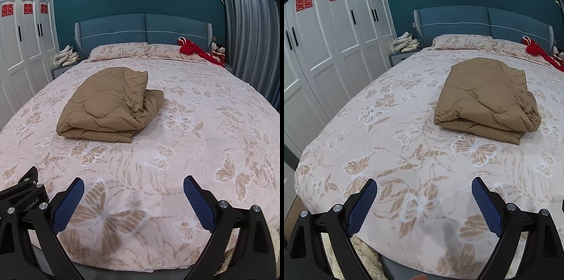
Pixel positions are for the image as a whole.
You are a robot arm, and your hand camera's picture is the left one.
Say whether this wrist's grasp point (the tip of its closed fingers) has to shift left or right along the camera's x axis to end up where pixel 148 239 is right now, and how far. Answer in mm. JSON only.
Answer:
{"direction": "right", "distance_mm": 22}

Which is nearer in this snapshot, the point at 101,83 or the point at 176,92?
the point at 101,83

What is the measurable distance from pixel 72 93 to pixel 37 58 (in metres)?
1.350

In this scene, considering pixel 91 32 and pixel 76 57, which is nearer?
pixel 91 32

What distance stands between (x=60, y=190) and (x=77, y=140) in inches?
6.34

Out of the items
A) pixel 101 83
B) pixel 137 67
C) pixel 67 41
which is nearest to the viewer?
pixel 101 83

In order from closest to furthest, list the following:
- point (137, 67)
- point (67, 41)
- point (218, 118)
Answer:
1. point (218, 118)
2. point (137, 67)
3. point (67, 41)

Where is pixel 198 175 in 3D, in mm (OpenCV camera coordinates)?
(132, 79, 270)

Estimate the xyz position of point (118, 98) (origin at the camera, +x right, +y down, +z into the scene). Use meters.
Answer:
(-0.058, -0.112, 0.341)

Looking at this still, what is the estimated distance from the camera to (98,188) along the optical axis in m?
0.253

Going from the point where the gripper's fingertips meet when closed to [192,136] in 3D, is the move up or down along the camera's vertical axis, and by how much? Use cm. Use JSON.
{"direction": "up", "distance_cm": 4.6}

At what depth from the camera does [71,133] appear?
0.333 meters

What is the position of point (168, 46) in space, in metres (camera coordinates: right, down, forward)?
(0.344, -1.053, 1.213)

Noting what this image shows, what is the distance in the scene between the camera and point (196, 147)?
0.328 metres

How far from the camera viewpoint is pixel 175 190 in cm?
25.0

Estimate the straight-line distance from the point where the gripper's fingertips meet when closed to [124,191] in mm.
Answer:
141

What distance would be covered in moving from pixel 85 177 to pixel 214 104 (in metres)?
0.560

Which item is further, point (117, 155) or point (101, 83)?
point (101, 83)

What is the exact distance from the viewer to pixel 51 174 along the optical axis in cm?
26.8

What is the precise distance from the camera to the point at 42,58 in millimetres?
1183

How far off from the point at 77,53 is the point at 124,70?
5.270 ft

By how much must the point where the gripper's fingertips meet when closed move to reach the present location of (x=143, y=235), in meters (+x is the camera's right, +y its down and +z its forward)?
(0.014, 0.127, 0.056)

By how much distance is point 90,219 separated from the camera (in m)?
0.202

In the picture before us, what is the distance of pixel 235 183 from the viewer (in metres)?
0.236

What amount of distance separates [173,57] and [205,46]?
0.748 metres

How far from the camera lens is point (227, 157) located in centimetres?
29.6

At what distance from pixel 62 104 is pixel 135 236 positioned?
0.590 meters
